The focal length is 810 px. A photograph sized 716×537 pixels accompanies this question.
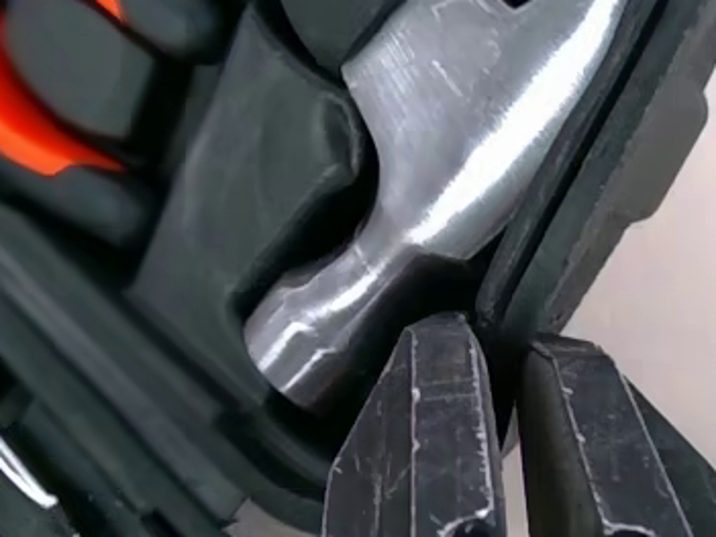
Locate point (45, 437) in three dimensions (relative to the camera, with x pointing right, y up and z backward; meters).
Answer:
(-0.056, -0.031, -0.148)

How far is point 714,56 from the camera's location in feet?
0.311

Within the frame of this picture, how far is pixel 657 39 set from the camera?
0.292 feet

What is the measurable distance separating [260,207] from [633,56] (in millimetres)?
58

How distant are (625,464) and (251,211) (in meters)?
0.073

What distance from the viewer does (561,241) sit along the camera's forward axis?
0.093m

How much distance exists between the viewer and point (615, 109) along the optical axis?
0.091 m

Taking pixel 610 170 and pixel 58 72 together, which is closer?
pixel 610 170

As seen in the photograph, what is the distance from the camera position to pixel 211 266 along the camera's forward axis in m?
0.129

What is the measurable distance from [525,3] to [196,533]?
9.2 centimetres

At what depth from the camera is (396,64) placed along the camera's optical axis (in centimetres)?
10.6

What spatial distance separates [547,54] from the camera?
92 millimetres

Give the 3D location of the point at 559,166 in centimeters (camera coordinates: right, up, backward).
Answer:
(2.4, 1.2, -9.3)

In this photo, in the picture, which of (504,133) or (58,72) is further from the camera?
(58,72)

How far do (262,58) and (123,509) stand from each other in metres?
0.076

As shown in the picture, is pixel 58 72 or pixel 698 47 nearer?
pixel 698 47

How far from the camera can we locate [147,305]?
0.142 metres

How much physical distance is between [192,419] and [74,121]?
6.3 centimetres

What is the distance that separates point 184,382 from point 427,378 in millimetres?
62

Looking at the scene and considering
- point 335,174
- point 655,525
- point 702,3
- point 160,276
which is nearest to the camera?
point 655,525

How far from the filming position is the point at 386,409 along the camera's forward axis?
0.263 feet

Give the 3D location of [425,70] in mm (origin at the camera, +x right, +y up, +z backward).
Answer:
(9, 25, -102)

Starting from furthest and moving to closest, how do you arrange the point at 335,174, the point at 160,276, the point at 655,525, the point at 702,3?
1. the point at 160,276
2. the point at 335,174
3. the point at 702,3
4. the point at 655,525
